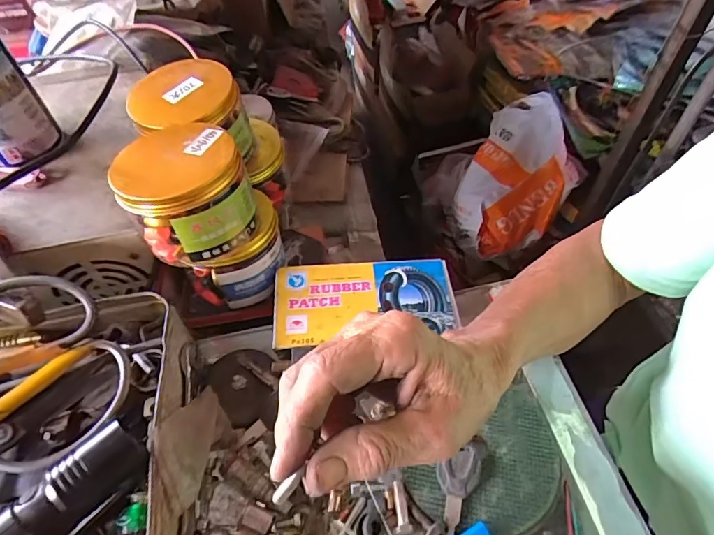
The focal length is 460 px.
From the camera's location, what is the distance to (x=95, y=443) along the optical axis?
0.24 metres

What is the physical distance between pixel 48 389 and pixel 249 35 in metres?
0.72

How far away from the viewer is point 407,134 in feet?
5.09

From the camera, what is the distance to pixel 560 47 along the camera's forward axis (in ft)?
3.74

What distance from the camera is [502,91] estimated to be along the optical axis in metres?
1.49

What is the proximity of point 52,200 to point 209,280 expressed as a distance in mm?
144

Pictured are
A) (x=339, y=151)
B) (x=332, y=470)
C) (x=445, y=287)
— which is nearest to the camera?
(x=332, y=470)

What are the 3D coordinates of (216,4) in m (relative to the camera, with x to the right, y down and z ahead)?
(-0.213, -0.400, 0.695)

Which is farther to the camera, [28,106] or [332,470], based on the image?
[28,106]

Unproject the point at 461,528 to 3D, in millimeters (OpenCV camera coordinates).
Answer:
(63, 157, 275)

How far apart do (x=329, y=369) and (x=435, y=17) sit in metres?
1.99

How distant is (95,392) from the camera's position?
0.29m

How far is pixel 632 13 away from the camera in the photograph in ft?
3.71

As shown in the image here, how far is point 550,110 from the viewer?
3.589ft

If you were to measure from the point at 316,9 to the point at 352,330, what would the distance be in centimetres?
92.6

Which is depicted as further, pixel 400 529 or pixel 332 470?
pixel 400 529

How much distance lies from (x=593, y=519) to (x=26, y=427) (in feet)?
1.14

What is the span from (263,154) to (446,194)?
92.6 centimetres

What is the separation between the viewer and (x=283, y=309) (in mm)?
352

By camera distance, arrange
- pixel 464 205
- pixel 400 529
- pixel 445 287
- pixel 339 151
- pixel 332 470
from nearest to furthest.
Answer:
pixel 332 470 → pixel 400 529 → pixel 445 287 → pixel 339 151 → pixel 464 205

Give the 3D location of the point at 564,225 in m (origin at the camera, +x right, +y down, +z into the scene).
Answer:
(0.526, -0.105, 1.158)

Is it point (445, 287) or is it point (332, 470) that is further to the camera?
point (445, 287)

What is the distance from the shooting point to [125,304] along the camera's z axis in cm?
32.4
